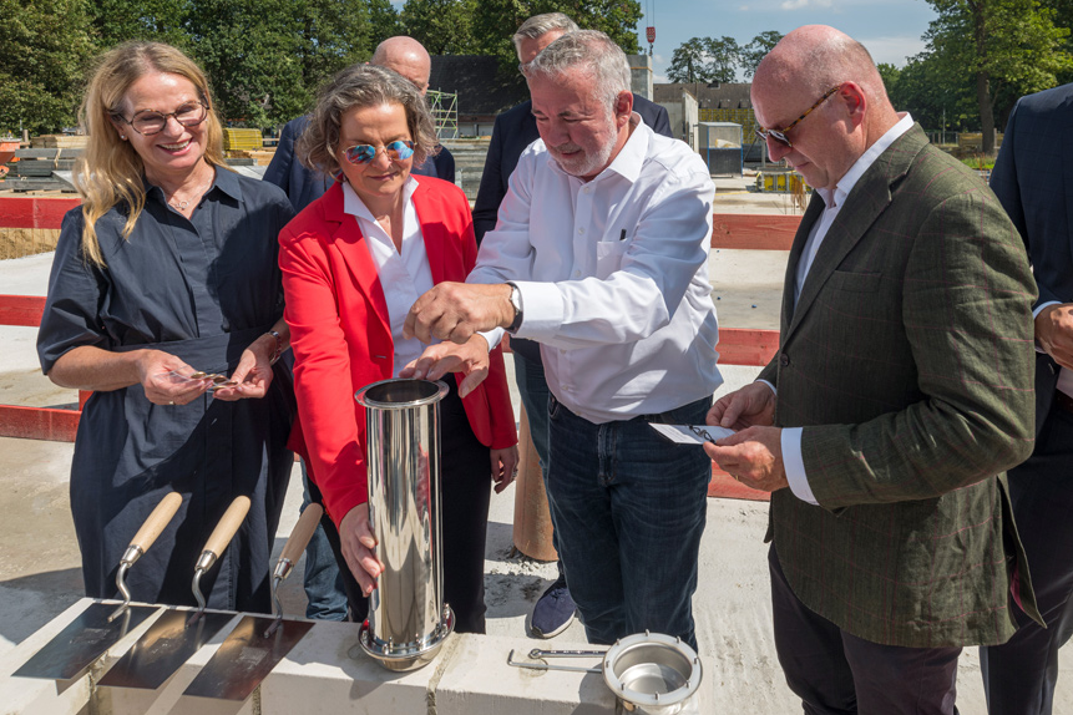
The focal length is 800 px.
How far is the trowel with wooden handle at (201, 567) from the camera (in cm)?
155.2
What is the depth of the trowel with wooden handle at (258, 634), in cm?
153.3
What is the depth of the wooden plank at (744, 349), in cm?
466.8
